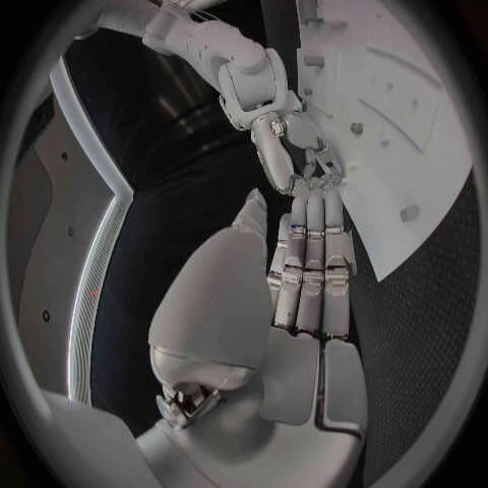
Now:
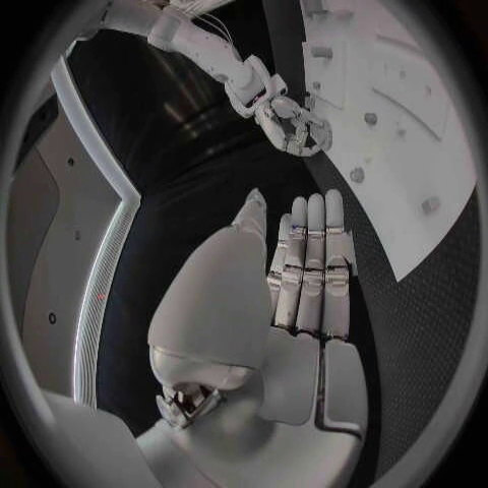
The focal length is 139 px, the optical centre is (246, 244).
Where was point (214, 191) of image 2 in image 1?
[207, 188]
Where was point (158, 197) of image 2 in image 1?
[151, 193]
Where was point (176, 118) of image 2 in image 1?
[171, 113]
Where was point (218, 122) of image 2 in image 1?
[212, 119]
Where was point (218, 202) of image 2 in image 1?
[210, 200]
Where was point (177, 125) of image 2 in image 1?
[172, 120]
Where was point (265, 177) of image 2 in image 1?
[258, 176]
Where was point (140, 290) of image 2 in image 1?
[133, 286]
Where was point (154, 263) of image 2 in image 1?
[146, 260]
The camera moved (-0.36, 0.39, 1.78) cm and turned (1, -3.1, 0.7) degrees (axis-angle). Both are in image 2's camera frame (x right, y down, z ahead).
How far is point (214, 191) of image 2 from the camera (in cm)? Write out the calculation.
In image 1: (207, 188)
Lens distortion: too large to triangulate
Depth ≈ 114.3 cm
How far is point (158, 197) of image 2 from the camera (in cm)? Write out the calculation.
In image 1: (151, 193)
Lens distortion: too large to triangulate
Depth ≈ 144.3 cm
